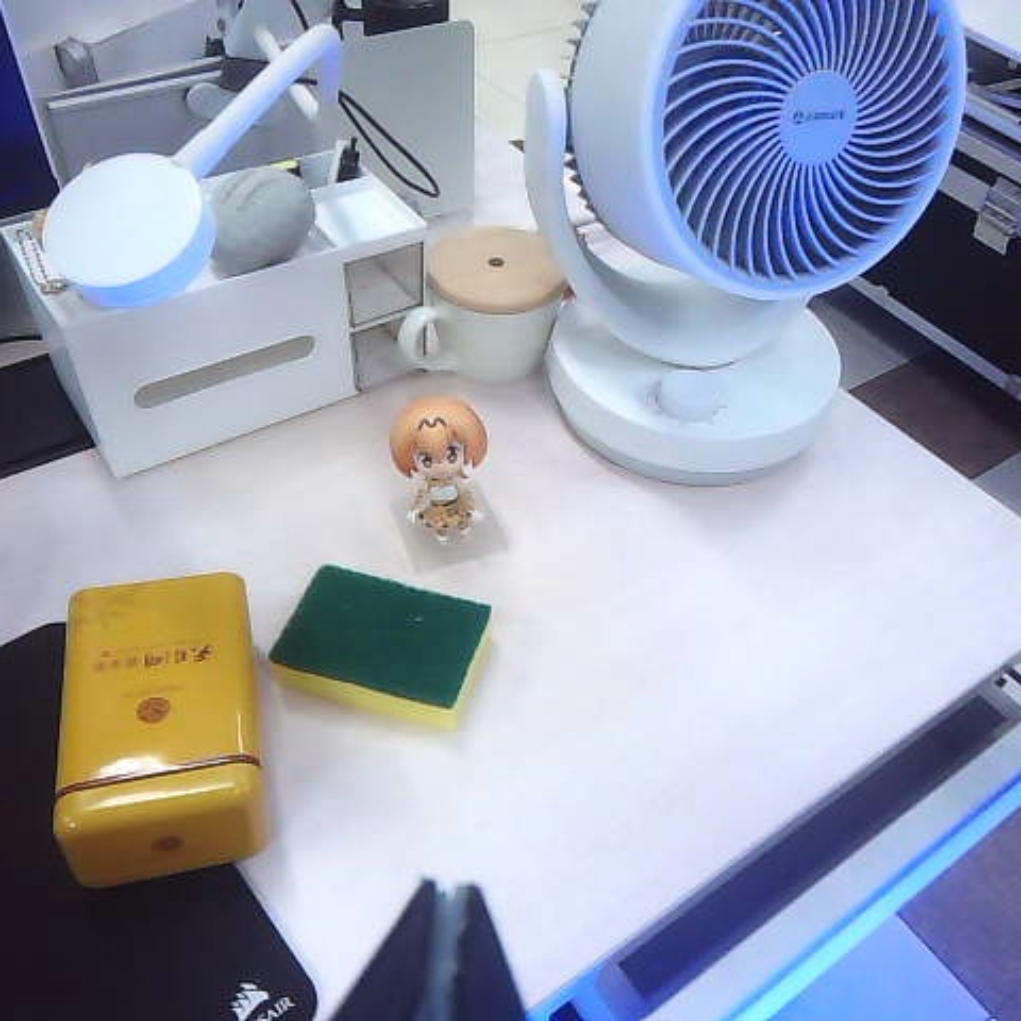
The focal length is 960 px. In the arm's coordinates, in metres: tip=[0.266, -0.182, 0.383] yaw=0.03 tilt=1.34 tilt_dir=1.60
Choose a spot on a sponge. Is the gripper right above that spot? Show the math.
Sponge: pixel (366, 643)
Where the gripper would land: below the picture
Error right in the picture: about -0.085 m
Error up in the picture: about 0.293 m
Picture right, in the arm's axes = (cos(yaw), sin(yaw)) = (cos(0.03), sin(0.03)) = (1.000, 0.030)
Picture up, in the arm's axes = (-sin(yaw), cos(yaw)) = (-0.030, 1.000)
Move = error right * picture right + error up * picture up = -0.085 * (1.000, 0.030) + 0.293 * (-0.030, 1.000) = (-0.094, 0.290) m
New position = tip + move = (0.266, -0.182) + (-0.094, 0.290) = (0.172, 0.108) m
Distance to move = sqrt((-0.094)^2 + 0.290^2) = 0.305 m
Lined up (within 0.02 m)? 0.305 >= 0.02, so no
